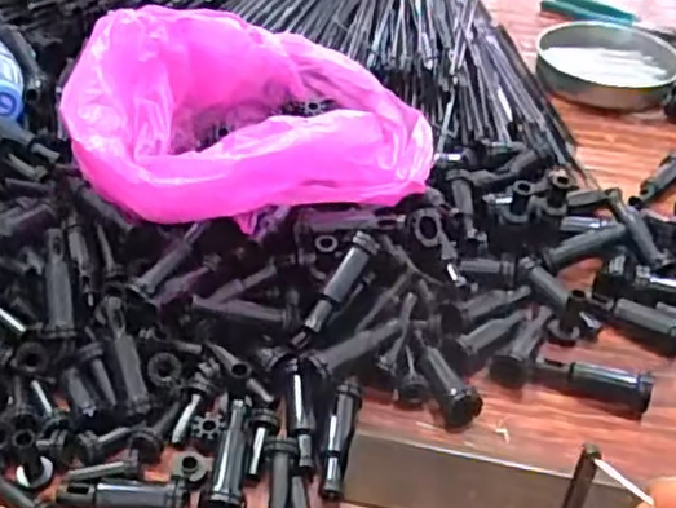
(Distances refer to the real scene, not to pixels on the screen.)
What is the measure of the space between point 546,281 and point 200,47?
27.4cm

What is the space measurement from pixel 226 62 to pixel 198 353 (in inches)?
8.39

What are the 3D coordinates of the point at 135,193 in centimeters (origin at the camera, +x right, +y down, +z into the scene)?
(-11.7, -3.5, 46.9)

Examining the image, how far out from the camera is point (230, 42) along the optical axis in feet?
1.857

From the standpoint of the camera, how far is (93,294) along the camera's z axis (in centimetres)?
47.6

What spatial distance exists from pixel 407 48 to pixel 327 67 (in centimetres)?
11.1

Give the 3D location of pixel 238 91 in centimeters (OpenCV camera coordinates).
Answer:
(-7.1, -11.6, 58.8)

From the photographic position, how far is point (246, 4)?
0.708m

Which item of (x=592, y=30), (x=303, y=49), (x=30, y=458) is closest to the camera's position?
(x=30, y=458)

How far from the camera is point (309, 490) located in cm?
42.6

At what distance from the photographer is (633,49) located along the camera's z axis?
2.616ft

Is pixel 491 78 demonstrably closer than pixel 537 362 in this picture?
No

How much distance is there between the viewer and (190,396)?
45.8 cm

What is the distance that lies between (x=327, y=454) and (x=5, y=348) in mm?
196

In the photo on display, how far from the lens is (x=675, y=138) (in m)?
0.724

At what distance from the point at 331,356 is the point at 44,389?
16.4 centimetres

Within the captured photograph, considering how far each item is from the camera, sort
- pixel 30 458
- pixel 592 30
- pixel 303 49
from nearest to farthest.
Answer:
pixel 30 458 → pixel 303 49 → pixel 592 30

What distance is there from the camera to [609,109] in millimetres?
755

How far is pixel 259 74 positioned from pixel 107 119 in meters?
0.136

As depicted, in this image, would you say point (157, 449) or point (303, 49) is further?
point (303, 49)

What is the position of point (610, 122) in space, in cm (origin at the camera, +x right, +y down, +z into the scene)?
(23.8, -11.5, 74.2)

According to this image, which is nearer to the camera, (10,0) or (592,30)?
(10,0)

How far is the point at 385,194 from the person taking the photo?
0.528 metres
